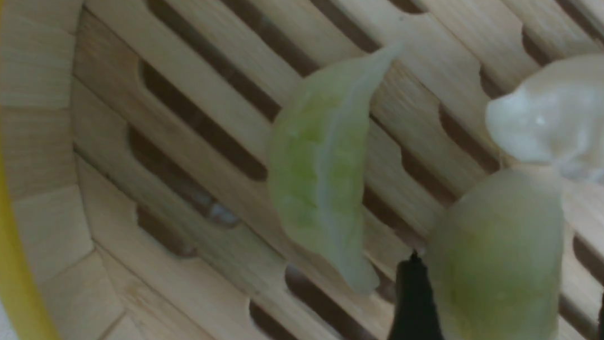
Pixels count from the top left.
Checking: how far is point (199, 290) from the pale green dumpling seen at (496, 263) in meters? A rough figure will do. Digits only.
0.08

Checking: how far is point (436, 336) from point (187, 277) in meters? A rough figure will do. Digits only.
0.08

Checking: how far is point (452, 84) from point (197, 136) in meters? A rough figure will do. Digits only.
0.07

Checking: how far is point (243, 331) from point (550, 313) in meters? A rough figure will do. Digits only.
0.08

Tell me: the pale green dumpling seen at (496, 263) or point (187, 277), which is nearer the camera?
pale green dumpling seen at (496, 263)

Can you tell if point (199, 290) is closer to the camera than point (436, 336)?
no

